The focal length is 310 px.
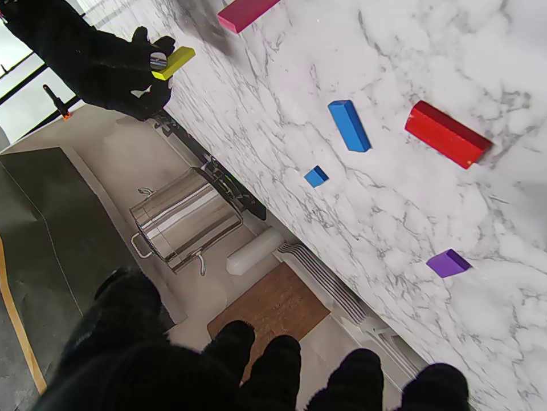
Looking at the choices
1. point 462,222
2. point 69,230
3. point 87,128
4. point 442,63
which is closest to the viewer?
point 442,63

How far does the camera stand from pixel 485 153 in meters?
0.174

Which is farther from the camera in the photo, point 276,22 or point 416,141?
point 276,22

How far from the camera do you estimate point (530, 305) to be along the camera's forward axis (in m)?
0.233

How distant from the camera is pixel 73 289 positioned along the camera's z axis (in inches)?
29.87

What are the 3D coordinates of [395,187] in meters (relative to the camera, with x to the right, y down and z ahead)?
(0.100, -0.014, 0.265)

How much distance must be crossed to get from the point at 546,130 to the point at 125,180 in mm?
1008

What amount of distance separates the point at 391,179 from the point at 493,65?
0.128 meters

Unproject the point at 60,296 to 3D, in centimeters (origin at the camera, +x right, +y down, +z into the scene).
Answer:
(-54.2, 23.1, 74.7)

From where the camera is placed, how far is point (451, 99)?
16.8 cm

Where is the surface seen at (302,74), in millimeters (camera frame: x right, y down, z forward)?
(23, -104, 255)

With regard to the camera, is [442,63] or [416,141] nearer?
[442,63]

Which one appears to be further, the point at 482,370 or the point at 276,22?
the point at 482,370

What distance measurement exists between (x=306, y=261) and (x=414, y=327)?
0.974ft

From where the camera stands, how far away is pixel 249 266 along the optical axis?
76.7 cm

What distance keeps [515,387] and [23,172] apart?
129.1cm

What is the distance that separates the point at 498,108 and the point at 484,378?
415mm

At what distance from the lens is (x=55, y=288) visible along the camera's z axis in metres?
0.759

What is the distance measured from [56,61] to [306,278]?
61.6 cm

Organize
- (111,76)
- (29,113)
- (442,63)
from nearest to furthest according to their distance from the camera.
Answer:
(442,63) < (111,76) < (29,113)

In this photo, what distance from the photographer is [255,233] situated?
823 mm

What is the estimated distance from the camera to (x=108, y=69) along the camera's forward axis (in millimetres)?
301

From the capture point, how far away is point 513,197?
180 mm
